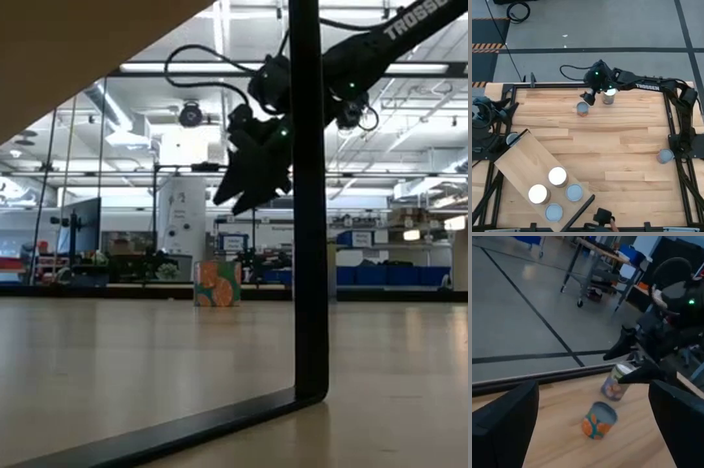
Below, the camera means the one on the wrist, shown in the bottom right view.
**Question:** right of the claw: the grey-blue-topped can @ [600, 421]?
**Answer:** yes

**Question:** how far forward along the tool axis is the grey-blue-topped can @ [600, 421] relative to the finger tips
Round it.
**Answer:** Estimated 27 centimeters.

